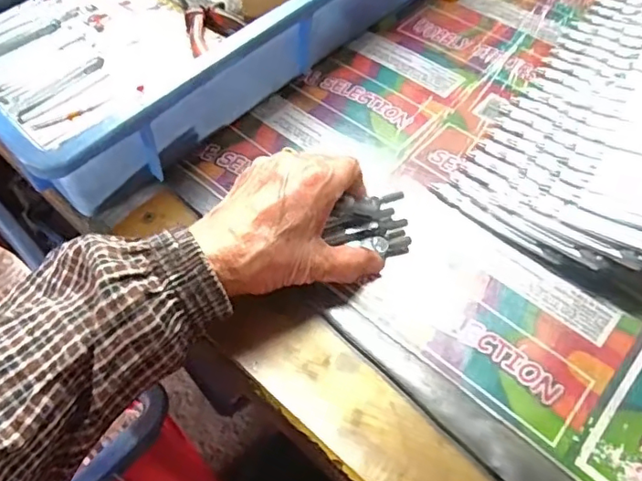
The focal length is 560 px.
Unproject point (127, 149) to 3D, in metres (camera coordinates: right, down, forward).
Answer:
(-0.121, -0.057, 0.337)

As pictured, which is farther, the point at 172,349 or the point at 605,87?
the point at 605,87

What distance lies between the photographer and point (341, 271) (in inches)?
12.80

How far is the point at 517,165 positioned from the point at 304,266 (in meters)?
0.176

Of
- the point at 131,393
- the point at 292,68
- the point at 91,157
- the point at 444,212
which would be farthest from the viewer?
the point at 292,68

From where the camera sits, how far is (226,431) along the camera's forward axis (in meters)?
0.928

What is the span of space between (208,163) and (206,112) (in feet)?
0.122

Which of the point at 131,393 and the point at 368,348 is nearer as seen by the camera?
the point at 131,393

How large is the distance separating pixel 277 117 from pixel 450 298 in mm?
188

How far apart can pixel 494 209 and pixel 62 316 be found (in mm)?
268

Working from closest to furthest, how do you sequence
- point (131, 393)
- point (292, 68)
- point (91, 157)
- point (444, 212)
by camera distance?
point (131, 393), point (91, 157), point (444, 212), point (292, 68)

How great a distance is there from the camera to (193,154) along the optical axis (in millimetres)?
401

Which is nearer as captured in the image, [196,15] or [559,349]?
[559,349]

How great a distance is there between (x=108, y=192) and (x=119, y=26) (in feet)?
0.697

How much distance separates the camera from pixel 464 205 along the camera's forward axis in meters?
0.383

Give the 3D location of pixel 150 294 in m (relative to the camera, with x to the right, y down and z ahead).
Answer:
(-0.082, 0.026, 0.264)

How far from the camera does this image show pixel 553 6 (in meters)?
0.516

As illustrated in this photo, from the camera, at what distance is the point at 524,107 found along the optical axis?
43.6 centimetres

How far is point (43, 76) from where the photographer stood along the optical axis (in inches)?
17.10

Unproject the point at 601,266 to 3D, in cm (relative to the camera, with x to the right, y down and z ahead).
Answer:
(16.2, 1.4, 34.7)

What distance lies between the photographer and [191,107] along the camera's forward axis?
362 millimetres

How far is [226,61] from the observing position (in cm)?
35.7

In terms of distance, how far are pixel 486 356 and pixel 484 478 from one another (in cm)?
6.5
